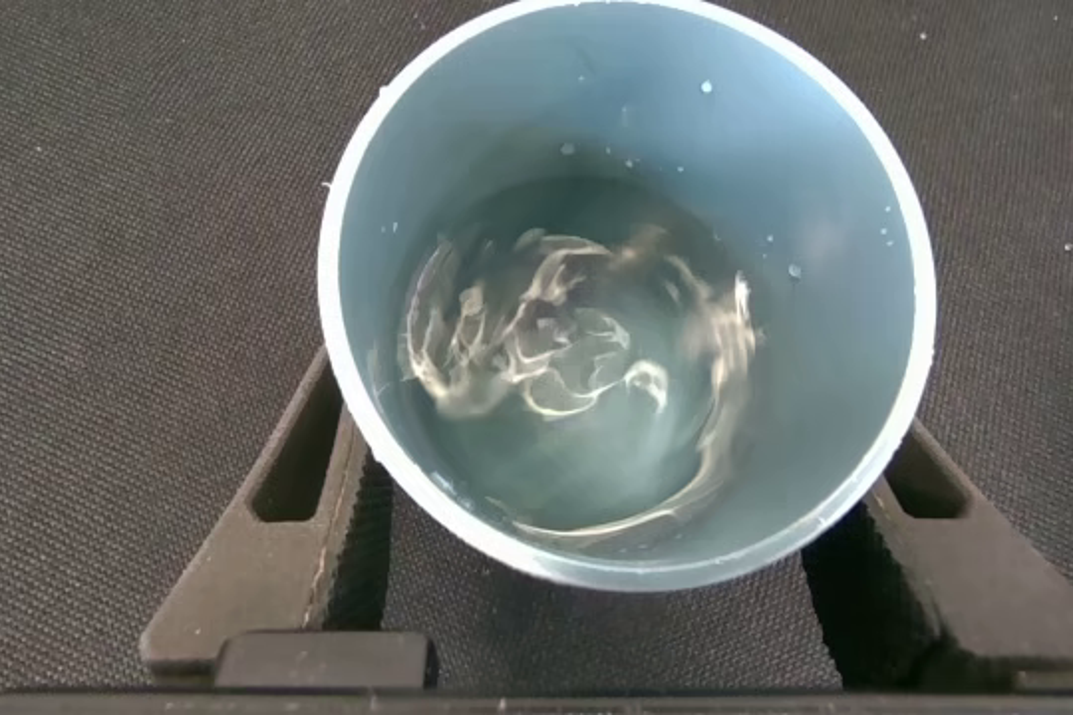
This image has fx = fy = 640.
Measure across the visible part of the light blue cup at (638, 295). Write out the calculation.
True size ≈ 7.6 cm
Opposite edges: (318, 295), (934, 295)
Size in pixels = 934 − 318 = 616 px
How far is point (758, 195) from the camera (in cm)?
10.5
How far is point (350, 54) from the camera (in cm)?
18.2
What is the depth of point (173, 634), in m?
0.074
